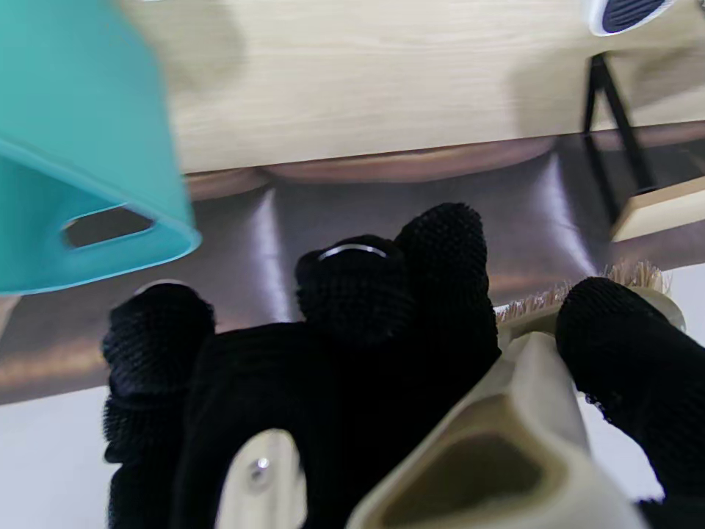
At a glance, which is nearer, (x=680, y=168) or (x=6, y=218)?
(x=6, y=218)

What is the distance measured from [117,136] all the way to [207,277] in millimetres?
282

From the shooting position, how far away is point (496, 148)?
530mm

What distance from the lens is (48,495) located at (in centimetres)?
36.2

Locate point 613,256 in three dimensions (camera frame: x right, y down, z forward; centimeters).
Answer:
(34.0, -1.0, 51.0)

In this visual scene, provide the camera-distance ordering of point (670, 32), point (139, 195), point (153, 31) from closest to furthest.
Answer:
point (139, 195) → point (153, 31) → point (670, 32)

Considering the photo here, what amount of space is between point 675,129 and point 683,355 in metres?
0.674

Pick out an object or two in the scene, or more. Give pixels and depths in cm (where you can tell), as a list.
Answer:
- teal basket [10, 147]: 13.6 cm
- cream brush [518, 426]

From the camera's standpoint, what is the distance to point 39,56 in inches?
6.33

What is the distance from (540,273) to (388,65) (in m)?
0.317

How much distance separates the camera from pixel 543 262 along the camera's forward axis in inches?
19.88

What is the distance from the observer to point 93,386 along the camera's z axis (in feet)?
1.323

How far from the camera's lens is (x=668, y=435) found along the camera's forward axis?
60mm

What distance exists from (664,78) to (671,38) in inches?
3.12

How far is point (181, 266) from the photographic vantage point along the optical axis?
1.511ft

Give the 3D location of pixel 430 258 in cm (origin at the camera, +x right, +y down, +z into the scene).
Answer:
(1.5, -0.1, 7.5)

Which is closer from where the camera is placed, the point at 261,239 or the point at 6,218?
the point at 6,218

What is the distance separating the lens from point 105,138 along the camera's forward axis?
0.186m
